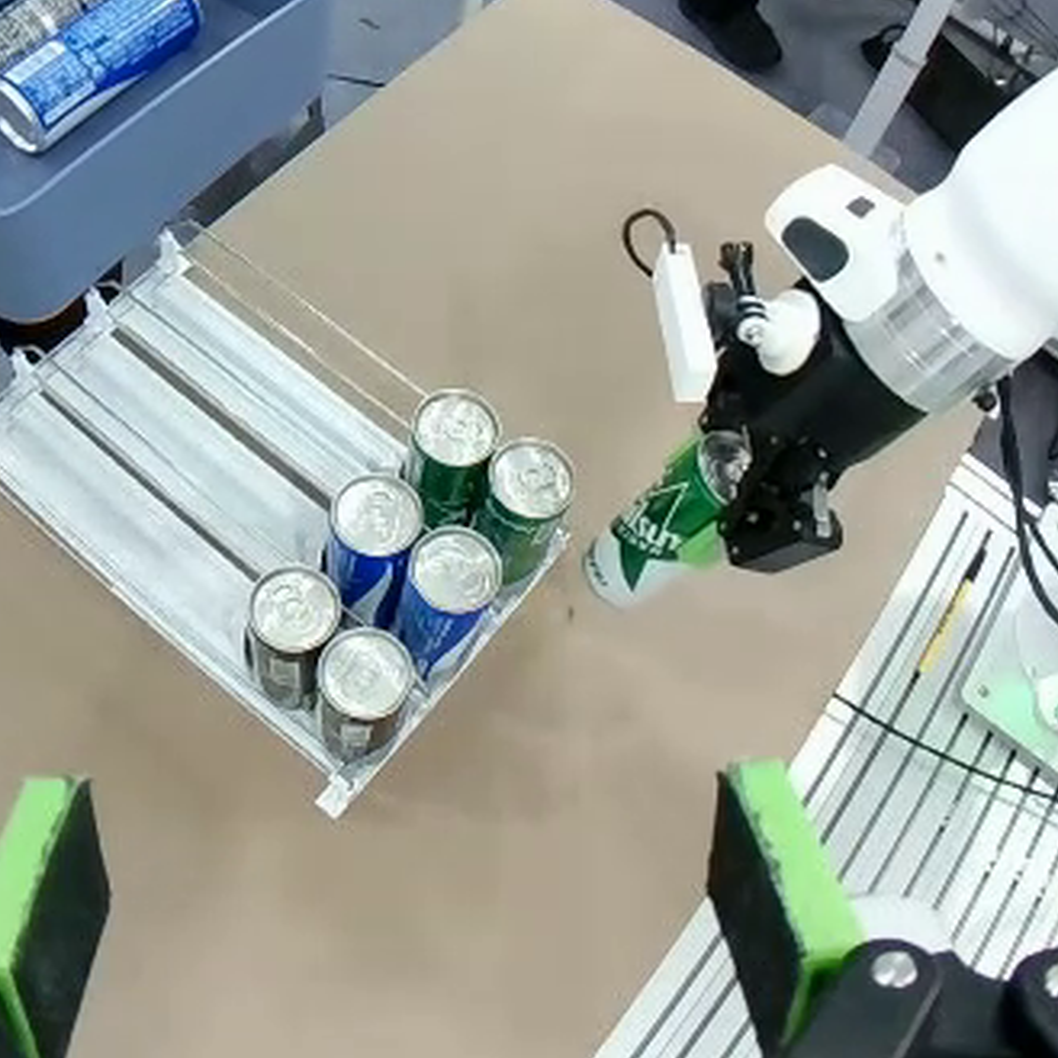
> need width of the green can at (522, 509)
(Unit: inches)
1.8 inches or so.
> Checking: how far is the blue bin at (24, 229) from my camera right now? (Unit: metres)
It's 0.558 metres away.
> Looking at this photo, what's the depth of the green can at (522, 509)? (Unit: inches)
25.8 inches, roughly.
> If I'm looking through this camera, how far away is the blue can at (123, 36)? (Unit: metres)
0.645 metres or so.
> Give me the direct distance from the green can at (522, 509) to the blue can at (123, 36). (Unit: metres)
Approximately 0.363 metres.
